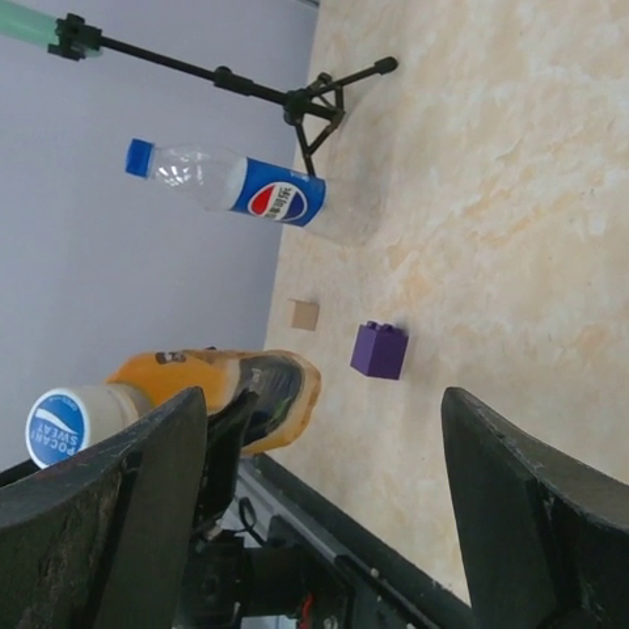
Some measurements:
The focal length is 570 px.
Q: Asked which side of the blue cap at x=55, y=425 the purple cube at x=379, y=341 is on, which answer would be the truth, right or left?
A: right
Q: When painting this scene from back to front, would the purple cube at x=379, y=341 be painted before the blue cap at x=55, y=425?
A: yes
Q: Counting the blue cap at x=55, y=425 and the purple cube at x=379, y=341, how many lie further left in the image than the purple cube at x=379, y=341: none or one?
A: one
